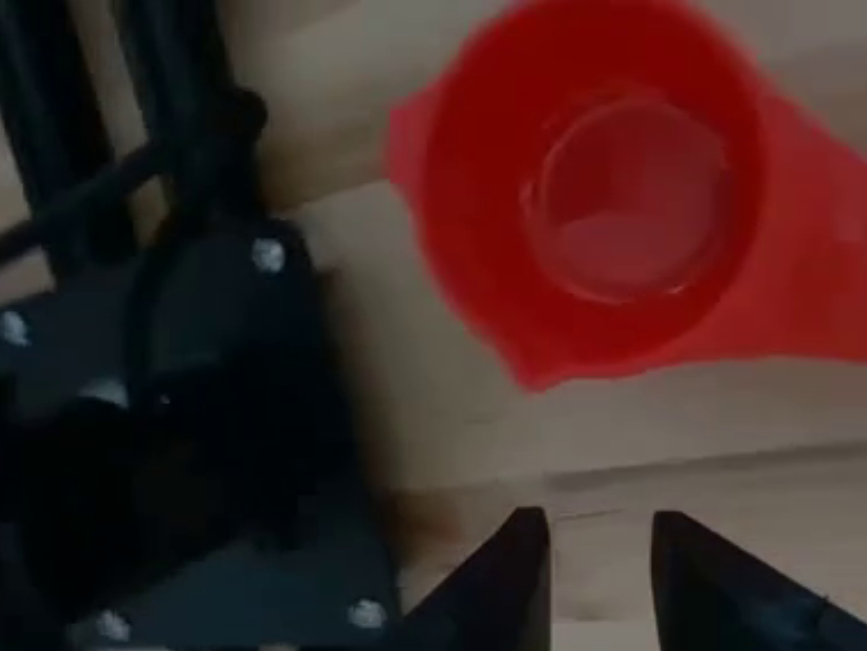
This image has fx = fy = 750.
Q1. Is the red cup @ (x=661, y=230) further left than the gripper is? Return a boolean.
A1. False

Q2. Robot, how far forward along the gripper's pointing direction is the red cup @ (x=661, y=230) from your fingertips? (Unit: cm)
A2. 9 centimeters

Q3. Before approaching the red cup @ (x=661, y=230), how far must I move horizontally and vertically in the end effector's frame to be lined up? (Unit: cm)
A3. Right by 2 centimeters, up by 4 centimeters

